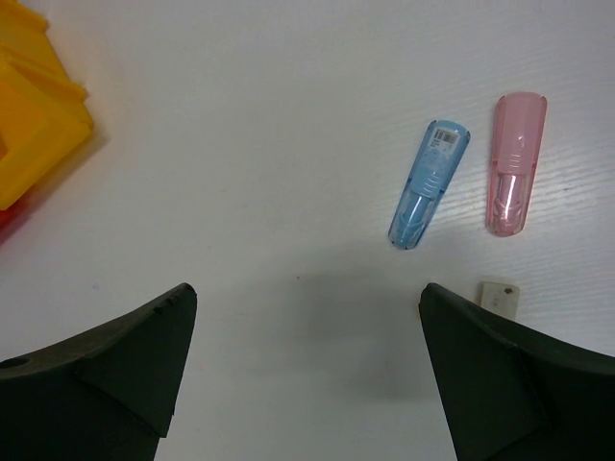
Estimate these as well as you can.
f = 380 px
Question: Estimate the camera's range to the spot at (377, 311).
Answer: Approximately 255 millimeters

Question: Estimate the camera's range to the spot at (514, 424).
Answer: Approximately 80 millimeters

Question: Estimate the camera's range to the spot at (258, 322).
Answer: Approximately 285 millimeters

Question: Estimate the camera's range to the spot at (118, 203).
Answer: Approximately 330 millimeters

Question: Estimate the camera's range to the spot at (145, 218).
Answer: Approximately 320 millimeters

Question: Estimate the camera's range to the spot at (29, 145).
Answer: Approximately 311 millimeters

